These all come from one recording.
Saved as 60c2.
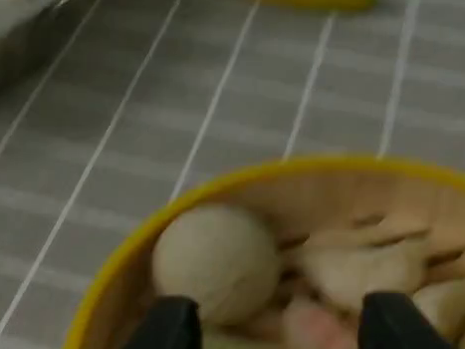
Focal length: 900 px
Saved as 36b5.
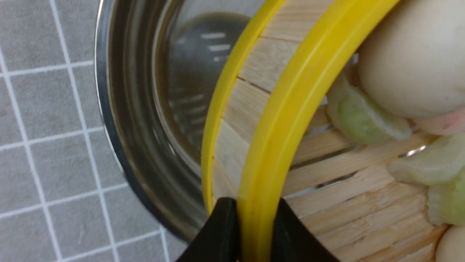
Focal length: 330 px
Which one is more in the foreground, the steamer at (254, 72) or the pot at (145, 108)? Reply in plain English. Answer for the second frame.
Looks like the steamer.
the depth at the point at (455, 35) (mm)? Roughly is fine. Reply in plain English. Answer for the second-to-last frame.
I'd estimate 525 mm.
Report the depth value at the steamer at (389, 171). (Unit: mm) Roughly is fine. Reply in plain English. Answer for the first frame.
Around 372 mm.
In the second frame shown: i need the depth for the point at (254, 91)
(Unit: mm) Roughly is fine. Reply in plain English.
I'd estimate 103 mm.
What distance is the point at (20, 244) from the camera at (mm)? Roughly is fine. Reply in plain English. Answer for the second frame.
213 mm, roughly.
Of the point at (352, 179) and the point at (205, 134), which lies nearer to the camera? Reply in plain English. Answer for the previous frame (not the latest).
The point at (352, 179), it seems.
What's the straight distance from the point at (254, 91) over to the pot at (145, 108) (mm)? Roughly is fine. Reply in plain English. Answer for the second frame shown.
It comes to 139 mm.
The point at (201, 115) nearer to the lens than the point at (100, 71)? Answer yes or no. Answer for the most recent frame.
No.
